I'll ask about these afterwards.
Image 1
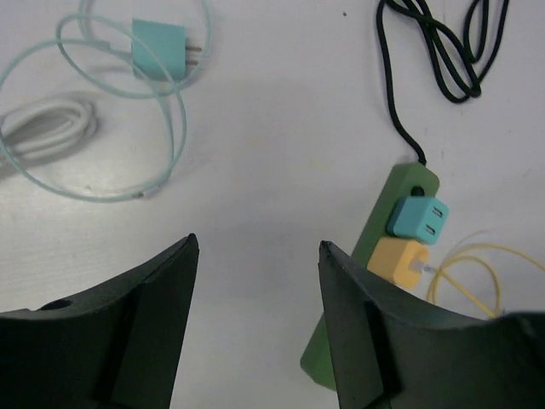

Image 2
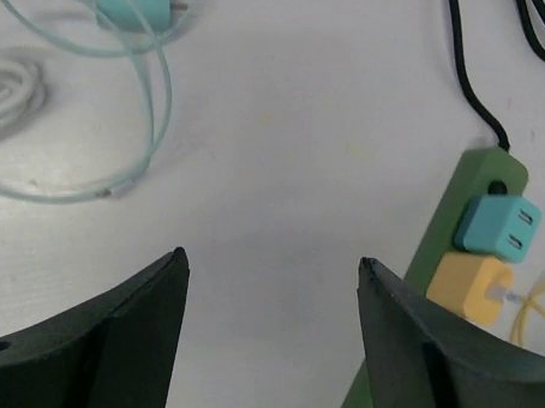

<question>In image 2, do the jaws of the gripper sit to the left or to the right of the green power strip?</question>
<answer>left</answer>
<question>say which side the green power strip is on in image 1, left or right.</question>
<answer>right</answer>
